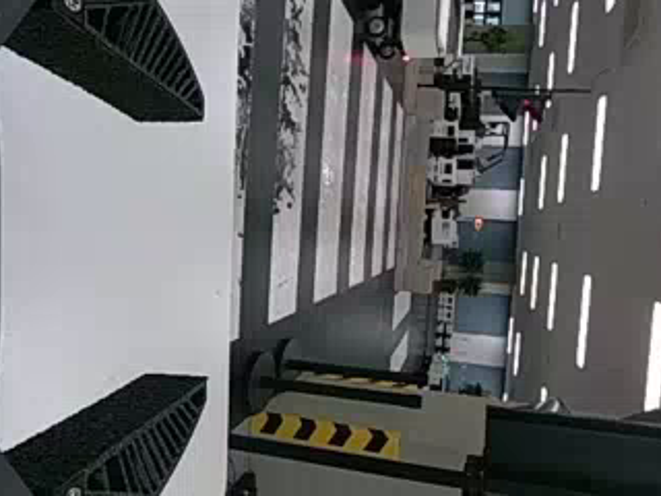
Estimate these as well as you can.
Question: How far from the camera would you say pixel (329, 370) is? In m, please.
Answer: 2.710 meters.

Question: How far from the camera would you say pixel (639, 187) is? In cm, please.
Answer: 418.0 centimeters.

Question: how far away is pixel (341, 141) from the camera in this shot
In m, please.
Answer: 3.611 meters.

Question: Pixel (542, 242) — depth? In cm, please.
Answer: 923.8 centimeters.

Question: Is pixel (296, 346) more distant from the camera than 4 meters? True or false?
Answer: False.

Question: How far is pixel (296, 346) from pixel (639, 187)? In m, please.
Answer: 3.741 meters.

